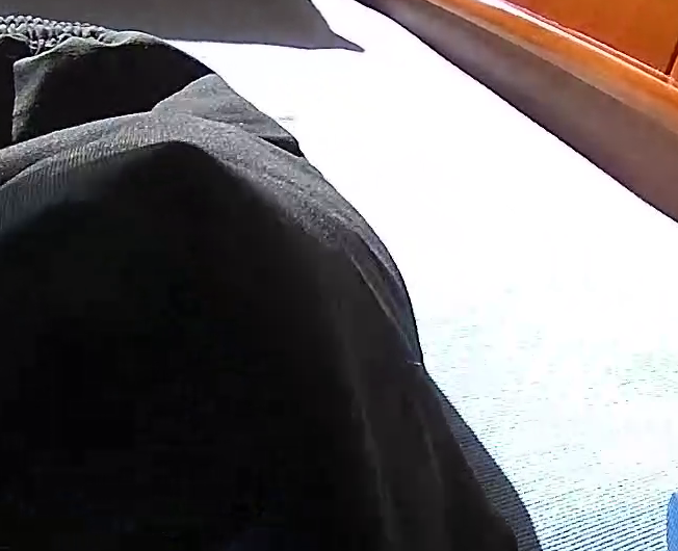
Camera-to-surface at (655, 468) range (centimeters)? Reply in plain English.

Somewhere near 20.5 centimeters.

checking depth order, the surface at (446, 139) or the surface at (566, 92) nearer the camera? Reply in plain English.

The surface at (446, 139) is closest.

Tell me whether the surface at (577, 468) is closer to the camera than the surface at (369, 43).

Yes

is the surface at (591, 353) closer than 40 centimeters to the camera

Yes

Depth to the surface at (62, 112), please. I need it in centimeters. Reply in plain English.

Around 26.9 centimeters.

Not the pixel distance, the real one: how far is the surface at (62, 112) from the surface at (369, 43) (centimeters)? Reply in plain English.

roughly 42.5 centimeters

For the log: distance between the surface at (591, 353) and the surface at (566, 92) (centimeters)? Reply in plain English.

roughly 32.9 centimeters

